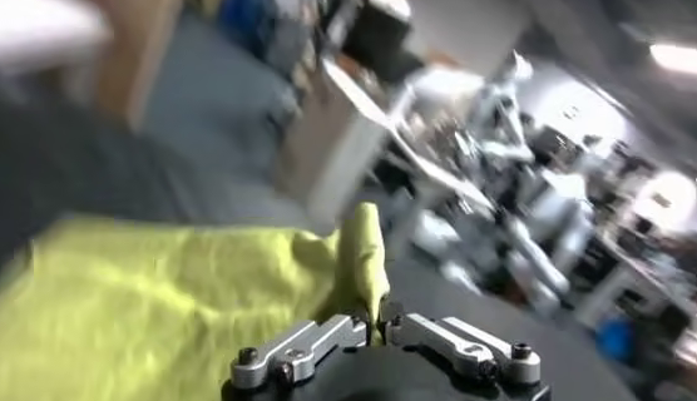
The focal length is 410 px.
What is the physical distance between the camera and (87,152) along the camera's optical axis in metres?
0.327

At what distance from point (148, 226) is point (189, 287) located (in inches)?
2.30

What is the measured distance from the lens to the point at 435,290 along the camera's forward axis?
0.549 m

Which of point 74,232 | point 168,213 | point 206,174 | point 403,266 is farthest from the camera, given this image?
point 403,266

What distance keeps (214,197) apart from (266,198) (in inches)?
2.69

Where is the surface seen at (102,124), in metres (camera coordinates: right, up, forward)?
(-0.215, 0.066, 0.363)

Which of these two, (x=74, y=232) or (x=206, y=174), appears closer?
(x=74, y=232)

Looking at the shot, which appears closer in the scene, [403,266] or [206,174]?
[206,174]

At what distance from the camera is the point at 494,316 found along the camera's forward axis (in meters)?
0.609

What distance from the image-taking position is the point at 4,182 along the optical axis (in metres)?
0.261

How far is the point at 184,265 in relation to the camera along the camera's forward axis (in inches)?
11.91

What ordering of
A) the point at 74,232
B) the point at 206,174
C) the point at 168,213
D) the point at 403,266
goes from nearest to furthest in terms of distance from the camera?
the point at 74,232 → the point at 168,213 → the point at 206,174 → the point at 403,266

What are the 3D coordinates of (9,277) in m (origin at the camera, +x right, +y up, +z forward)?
(-0.181, -0.041, 0.221)

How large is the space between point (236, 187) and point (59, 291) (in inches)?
8.30

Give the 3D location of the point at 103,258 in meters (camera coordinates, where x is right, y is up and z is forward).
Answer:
(-0.157, -0.037, 0.264)

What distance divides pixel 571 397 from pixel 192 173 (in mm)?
567

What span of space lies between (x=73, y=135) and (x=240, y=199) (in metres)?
0.147

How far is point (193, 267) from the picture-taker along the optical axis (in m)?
0.305

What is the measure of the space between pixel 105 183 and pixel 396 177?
1.454m

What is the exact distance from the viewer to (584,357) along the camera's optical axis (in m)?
0.717

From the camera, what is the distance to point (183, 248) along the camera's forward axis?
0.313m

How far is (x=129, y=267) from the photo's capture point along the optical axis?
0.272m
